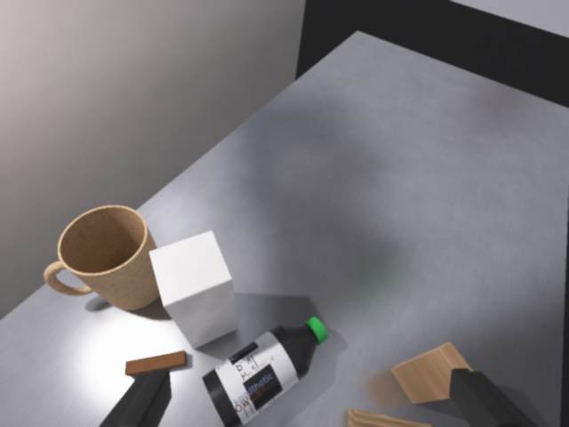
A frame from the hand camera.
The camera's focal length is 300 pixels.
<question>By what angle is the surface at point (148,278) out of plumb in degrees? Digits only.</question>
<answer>2</answer>
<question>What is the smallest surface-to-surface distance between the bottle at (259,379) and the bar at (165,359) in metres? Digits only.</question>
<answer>0.03</answer>
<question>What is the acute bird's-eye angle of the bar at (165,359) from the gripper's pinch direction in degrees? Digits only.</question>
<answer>11</answer>
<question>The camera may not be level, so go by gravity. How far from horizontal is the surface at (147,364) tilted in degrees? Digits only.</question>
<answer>0</answer>
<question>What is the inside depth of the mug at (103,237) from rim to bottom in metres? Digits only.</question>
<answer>0.11</answer>
